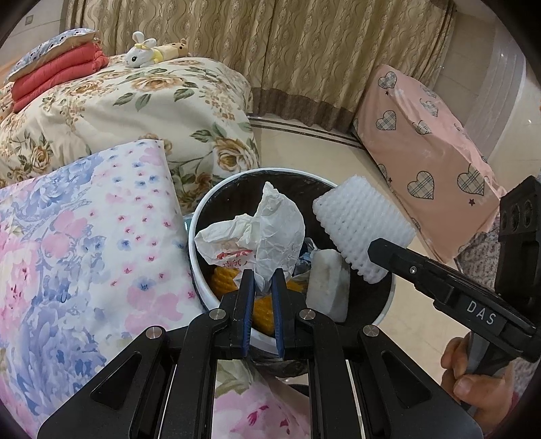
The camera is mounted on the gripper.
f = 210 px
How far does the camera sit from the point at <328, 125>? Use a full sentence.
The distance between the lens and the point at <328, 125> is 168.3 cm.
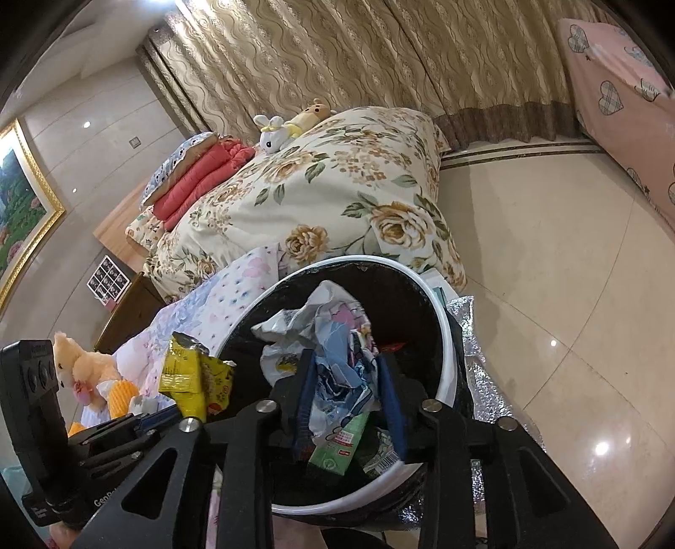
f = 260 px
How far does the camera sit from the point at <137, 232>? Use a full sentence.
The distance between the lens and the point at <137, 232> is 121.3 cm.
